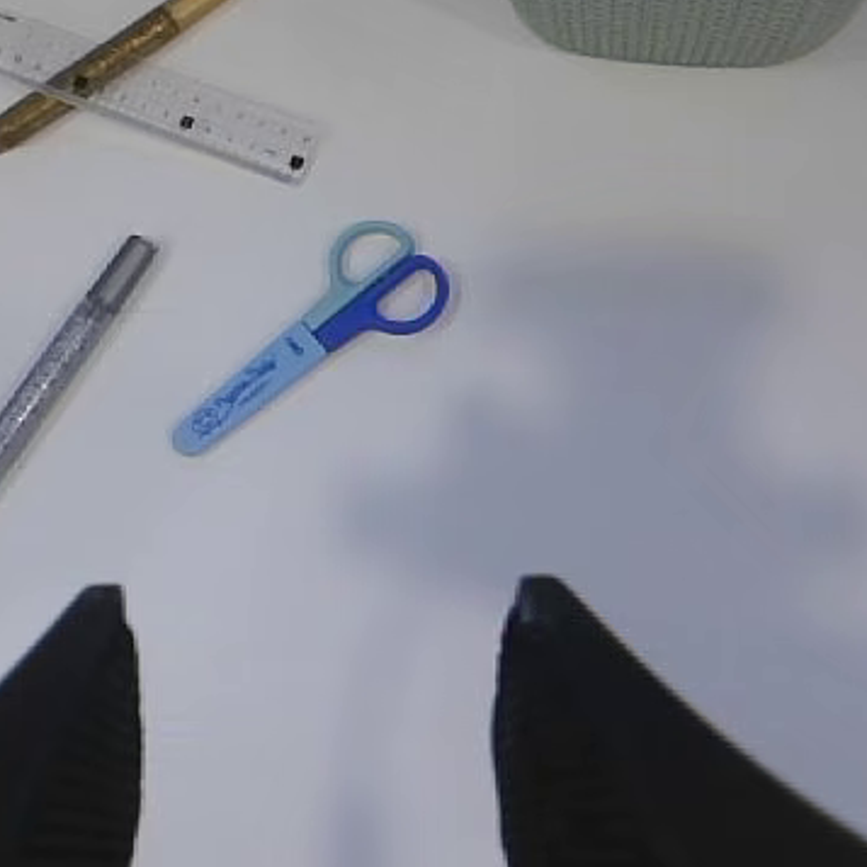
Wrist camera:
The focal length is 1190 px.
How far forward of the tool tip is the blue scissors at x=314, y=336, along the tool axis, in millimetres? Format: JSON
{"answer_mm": 322}

